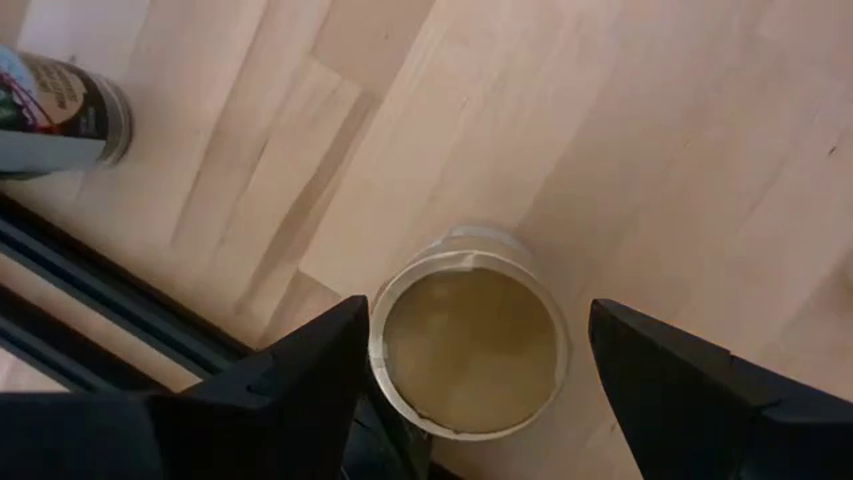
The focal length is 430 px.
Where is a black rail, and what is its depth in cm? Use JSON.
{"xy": [93, 288], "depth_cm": 24.6}
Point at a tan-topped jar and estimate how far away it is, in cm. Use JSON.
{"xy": [468, 350], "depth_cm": 12.1}
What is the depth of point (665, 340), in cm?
8.0
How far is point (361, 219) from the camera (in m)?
0.237
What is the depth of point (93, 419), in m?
0.036
